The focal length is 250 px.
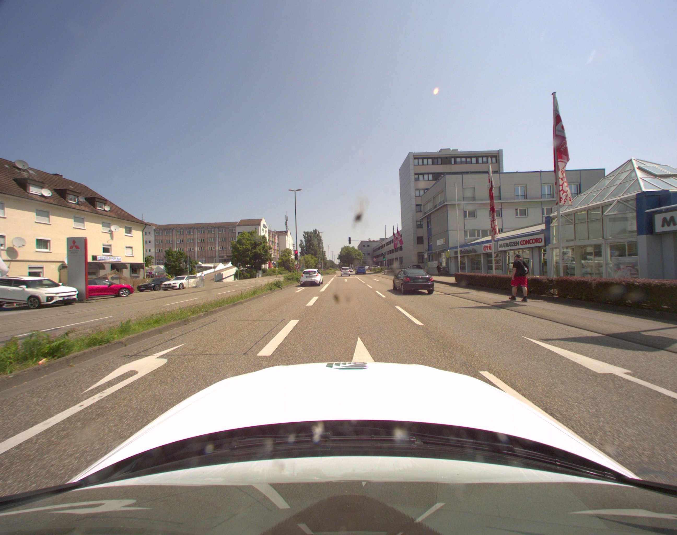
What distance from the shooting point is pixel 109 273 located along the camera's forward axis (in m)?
27.1

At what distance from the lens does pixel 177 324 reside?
6.85 meters

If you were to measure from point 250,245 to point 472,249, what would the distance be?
4338 centimetres

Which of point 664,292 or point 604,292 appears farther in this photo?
point 604,292

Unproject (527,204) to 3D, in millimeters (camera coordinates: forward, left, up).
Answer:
(35616, -25959, 8455)

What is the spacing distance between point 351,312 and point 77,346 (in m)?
6.41

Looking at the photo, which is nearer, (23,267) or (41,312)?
(41,312)

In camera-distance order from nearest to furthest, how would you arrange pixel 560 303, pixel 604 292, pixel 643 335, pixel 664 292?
pixel 643 335
pixel 664 292
pixel 604 292
pixel 560 303

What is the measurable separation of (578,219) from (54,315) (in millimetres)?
28429

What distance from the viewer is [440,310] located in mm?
8518

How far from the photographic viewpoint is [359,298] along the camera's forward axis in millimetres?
12249

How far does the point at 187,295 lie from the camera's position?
753 inches

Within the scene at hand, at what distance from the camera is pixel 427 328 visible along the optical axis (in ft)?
20.2

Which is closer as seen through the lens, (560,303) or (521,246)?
(560,303)

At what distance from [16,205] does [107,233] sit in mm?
9000

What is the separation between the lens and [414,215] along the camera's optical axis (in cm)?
5214

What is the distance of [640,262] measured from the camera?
488 inches

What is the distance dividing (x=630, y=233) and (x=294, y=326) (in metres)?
20.0

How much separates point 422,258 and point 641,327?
158ft

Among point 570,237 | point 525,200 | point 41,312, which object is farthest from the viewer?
point 525,200

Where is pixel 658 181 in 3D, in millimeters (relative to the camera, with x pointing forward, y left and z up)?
(13154, -16360, 4350)

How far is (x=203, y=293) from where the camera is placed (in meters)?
20.0

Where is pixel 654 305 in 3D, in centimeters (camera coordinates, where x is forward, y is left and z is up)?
(647, -796, -99)
